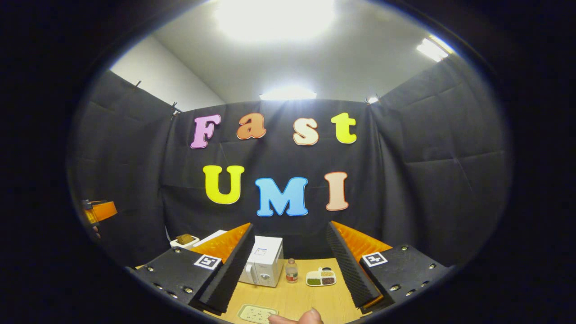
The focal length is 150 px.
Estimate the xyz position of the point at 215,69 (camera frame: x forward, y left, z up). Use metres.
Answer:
(1.753, 1.309, 1.923)

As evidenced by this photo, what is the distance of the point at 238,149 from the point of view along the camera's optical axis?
0.969m

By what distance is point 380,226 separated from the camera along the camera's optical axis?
2.395ft

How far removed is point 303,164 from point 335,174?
228 millimetres

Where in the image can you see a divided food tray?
(320, 277)

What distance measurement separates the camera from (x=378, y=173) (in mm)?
895

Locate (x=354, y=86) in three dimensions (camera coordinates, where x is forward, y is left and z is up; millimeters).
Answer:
(2135, -1240, 1707)

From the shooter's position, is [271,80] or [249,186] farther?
[271,80]

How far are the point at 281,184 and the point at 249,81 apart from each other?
244.7 centimetres

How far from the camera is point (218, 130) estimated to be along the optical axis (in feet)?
3.327

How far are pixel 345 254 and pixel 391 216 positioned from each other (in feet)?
2.825

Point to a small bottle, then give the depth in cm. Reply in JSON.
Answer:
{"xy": [291, 271], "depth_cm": 49.5}

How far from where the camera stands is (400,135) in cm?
72.4

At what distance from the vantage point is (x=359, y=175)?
0.910 meters

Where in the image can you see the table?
(314,302)

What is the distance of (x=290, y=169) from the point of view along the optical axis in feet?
3.047

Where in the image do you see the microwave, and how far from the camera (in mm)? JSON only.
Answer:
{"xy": [263, 261], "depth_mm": 450}

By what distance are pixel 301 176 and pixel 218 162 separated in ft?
1.979

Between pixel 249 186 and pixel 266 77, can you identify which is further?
pixel 266 77

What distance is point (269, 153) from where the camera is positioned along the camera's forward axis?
963mm

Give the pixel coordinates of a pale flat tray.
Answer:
(257,312)

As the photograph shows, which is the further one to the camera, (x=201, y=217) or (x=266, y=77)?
(x=266, y=77)
